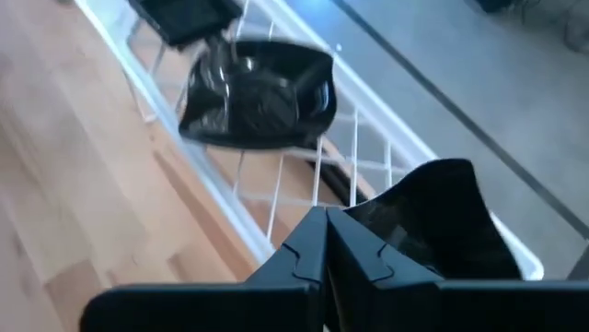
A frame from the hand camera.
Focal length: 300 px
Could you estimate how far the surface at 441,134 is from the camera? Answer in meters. Its depth is about 1.678 m.
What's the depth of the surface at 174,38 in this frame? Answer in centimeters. The depth is 20.0 cm.
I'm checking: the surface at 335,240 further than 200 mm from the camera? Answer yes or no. no
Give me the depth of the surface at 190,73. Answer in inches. Somewhere near 7.1 in.
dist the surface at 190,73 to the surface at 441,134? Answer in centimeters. That's roughly 173.6 cm.
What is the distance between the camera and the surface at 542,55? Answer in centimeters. Maybe 221.8 cm.
